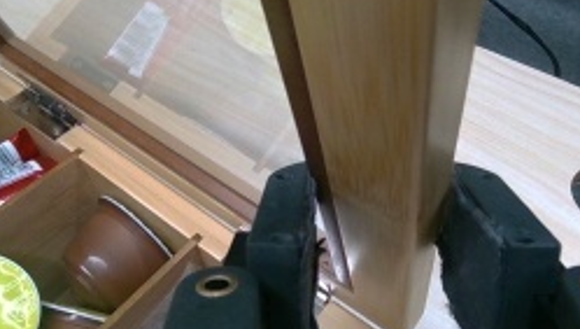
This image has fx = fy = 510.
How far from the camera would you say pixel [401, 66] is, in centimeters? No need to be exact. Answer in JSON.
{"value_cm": 6}
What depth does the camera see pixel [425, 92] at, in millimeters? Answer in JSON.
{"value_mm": 63}
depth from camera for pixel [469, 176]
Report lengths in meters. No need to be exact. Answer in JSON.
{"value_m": 0.09}
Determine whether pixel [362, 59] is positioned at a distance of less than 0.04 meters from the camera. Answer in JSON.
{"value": false}
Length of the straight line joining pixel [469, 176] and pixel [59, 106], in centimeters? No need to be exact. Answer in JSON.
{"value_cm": 20}
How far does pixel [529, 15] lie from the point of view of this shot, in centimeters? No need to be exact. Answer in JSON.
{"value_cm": 146}
